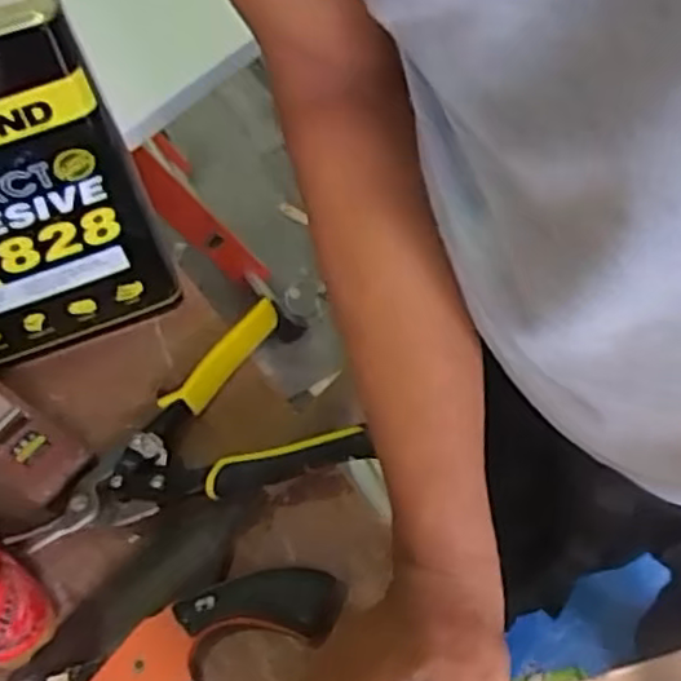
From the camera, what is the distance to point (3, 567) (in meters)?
0.435

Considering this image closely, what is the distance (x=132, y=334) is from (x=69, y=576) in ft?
0.579

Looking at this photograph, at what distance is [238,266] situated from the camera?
1431 millimetres

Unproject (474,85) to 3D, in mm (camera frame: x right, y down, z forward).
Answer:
(44, -81, 268)

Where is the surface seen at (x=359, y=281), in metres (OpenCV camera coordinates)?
(0.010, -0.026, 0.380)

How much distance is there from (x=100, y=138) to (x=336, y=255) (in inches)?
6.95

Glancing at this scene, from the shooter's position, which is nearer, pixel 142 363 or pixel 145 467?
pixel 145 467

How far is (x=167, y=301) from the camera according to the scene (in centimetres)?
60.7

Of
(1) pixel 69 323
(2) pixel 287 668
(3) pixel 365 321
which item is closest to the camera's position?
(3) pixel 365 321

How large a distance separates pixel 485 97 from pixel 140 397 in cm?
38.5

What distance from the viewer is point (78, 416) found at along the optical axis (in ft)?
1.881

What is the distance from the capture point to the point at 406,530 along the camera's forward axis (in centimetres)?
36.1

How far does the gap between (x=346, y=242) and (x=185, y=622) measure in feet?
0.821

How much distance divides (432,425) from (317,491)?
0.639 feet

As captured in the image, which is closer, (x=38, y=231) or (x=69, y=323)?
(x=38, y=231)

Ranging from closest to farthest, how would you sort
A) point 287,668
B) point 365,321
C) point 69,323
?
point 365,321 → point 287,668 → point 69,323

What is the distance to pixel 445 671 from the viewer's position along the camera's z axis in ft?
1.036

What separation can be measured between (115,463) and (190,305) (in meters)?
0.134

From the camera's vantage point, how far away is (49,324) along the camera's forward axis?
1.864 ft

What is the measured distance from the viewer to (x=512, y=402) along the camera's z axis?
420 millimetres

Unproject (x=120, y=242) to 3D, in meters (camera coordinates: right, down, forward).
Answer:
(-0.135, -0.059, 0.537)

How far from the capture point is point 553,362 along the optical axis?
0.966 ft
